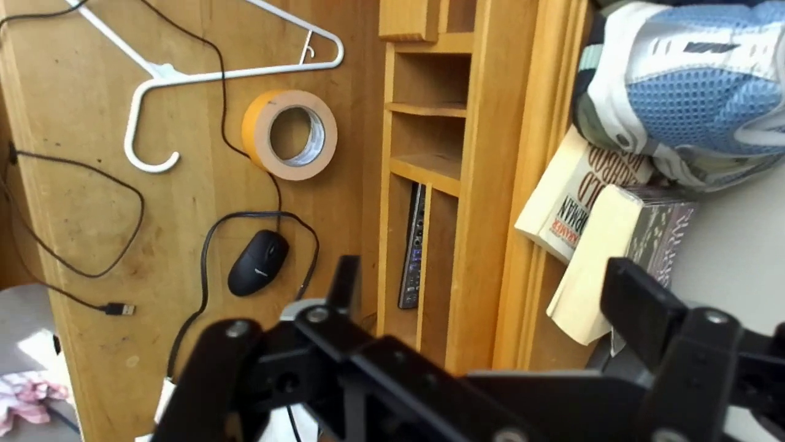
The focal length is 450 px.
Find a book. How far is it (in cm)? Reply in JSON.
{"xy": [587, 166], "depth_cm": 30.8}
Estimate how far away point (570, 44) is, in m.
0.299
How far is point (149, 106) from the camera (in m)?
0.532
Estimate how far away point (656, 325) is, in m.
0.128
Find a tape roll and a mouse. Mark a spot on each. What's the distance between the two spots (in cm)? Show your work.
Tape roll: at (295, 169), depth ≈ 60.8 cm
Mouse: at (257, 266), depth ≈ 63.6 cm
Difference across the image ≈ 14.6 cm
Depth difference = 63.6 − 60.8 = 2.8 cm
Total distance = √(difference across the image² + depth difference²) = √(14.6² + 2.8²) = 14.9 cm
